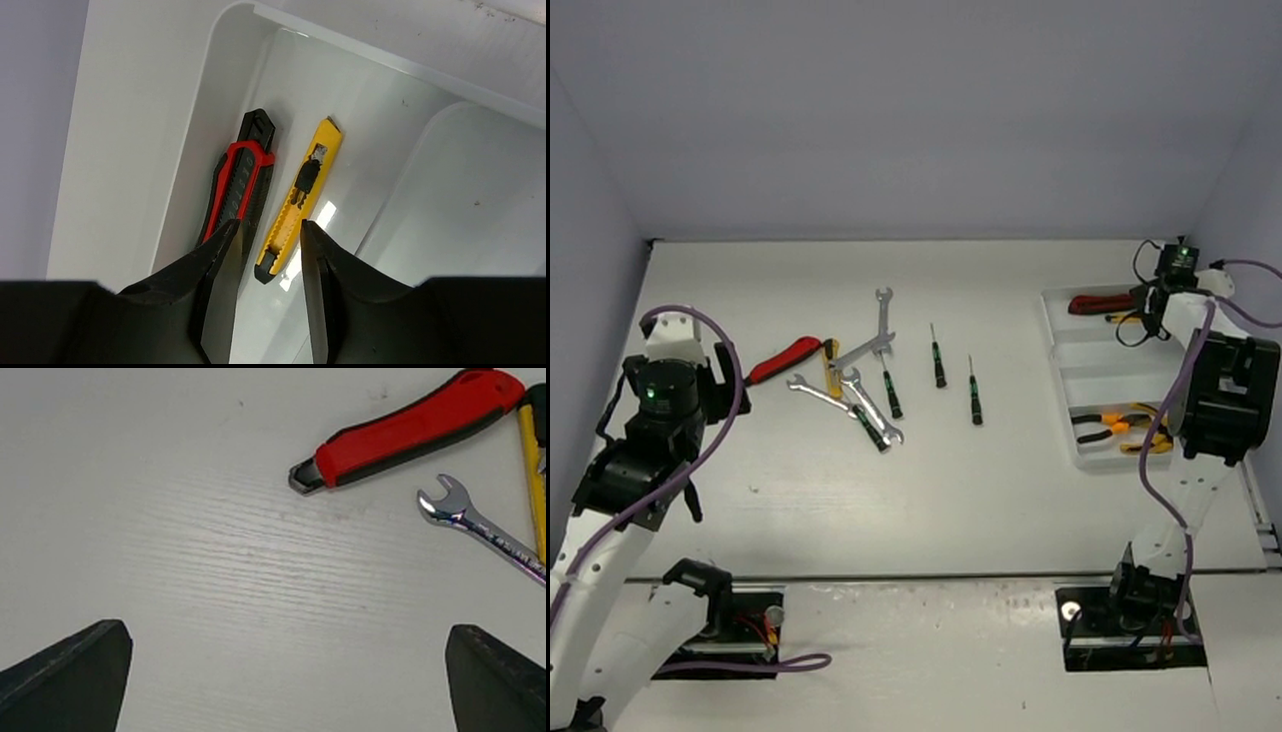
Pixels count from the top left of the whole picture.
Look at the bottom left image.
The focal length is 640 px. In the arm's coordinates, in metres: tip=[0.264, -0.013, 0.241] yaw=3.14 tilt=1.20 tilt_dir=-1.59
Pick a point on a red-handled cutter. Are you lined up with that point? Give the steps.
Red-handled cutter: pixel (421, 424)
Going straight down, the gripper lands at: (288, 717)
Error right in the picture ≈ 0.080 m
Error up in the picture ≈ 0.176 m
Picture right, in the arm's axes = (cos(yaw), sin(yaw)) = (cos(3.14), sin(3.14)) = (-1.000, 0.002)
Picture up, in the arm's axes = (-sin(yaw), cos(yaw)) = (-0.002, -1.000)
Move = error right × picture right + error up × picture up = 0.080 × (-1.000, 0.002) + 0.176 × (-0.002, -1.000) = (-0.080, -0.176) m
Target = tip + move = (0.264, -0.013) + (-0.080, -0.176) = (0.184, -0.189) m
Length of the move = √((-0.080)² + (-0.176)²) = 0.193 m
Lined up (within 0.02 m)? 0.193 ≥ 0.02, so no
